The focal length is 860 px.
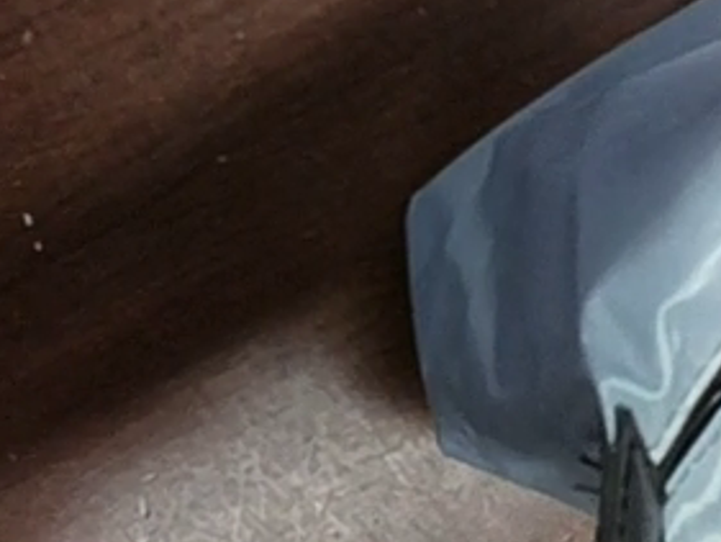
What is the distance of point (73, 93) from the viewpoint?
17.5 centimetres

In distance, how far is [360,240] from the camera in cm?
19.6

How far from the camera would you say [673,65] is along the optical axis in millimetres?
154

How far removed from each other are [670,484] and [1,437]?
0.438ft

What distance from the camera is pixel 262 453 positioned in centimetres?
19.0

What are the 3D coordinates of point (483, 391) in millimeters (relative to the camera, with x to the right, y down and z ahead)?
(20, 20, 142)

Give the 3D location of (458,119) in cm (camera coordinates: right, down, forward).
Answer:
(2.3, -3.6, 20.3)

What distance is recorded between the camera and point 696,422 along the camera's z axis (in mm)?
114

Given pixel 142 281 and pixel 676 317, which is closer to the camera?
pixel 676 317

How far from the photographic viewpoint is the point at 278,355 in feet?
0.625

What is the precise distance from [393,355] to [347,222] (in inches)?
1.28

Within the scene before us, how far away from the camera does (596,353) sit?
106 mm

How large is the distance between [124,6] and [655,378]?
135 millimetres

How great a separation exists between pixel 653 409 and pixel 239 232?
10.7 cm

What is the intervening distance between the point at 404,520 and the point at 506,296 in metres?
0.085

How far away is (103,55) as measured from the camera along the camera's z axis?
0.579ft

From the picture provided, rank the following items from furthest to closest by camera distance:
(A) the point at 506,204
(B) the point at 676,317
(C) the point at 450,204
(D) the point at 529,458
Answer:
(C) the point at 450,204
(A) the point at 506,204
(D) the point at 529,458
(B) the point at 676,317

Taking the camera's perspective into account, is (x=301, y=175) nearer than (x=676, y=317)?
No

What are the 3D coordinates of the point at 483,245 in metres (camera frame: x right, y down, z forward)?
(0.022, -0.005, 0.154)

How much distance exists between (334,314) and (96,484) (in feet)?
0.214

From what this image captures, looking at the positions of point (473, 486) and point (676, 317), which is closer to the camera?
point (676, 317)

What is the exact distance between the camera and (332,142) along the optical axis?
0.633 ft

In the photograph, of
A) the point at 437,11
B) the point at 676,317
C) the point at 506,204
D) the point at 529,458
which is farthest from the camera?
the point at 437,11
